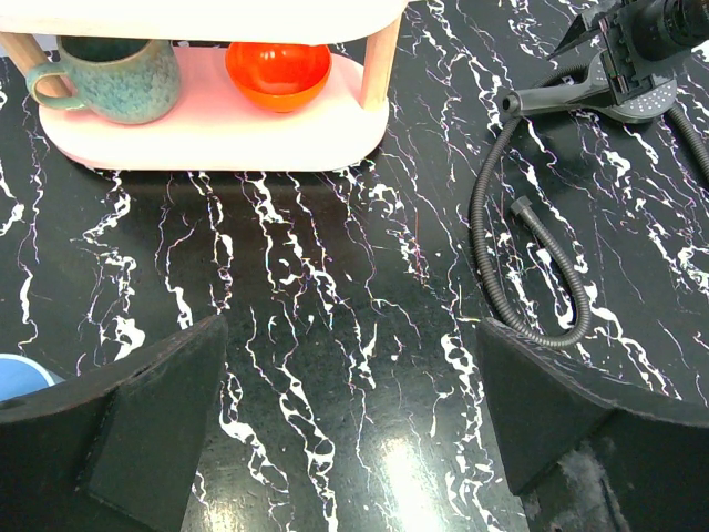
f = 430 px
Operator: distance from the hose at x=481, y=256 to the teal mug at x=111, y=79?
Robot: 41 cm
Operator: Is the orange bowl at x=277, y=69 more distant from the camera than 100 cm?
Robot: no
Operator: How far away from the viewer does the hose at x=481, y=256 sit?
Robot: 46 cm
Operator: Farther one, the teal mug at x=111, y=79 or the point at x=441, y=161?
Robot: the point at x=441, y=161
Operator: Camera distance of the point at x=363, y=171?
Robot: 51 cm
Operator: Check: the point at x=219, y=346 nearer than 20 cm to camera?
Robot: yes
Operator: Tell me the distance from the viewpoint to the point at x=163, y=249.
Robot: 45 cm
